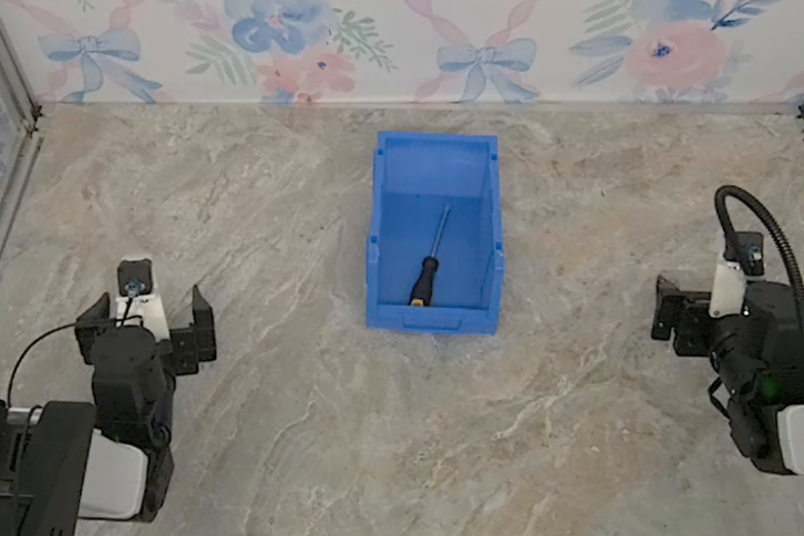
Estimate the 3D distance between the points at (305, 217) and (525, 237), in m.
0.293
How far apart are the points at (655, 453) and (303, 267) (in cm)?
46.5
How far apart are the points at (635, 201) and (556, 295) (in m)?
0.196
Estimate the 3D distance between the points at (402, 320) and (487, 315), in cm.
9.8
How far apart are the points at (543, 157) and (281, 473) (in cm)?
56.4
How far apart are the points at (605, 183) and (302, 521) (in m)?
0.599
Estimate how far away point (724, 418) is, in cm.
92.8
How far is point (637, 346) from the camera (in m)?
0.986
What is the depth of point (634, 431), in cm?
91.9
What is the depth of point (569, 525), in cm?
85.5
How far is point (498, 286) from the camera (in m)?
0.928
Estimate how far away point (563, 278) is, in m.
1.046
